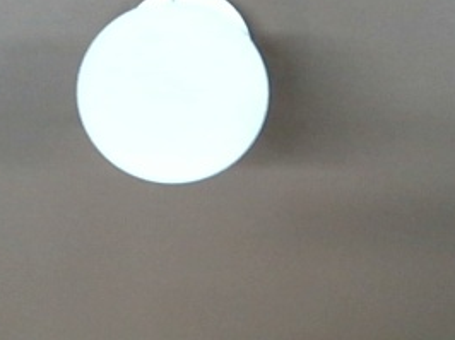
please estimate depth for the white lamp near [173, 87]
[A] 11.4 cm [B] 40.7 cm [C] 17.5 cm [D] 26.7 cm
[B]
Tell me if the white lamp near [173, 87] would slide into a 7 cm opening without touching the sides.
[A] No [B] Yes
[A]
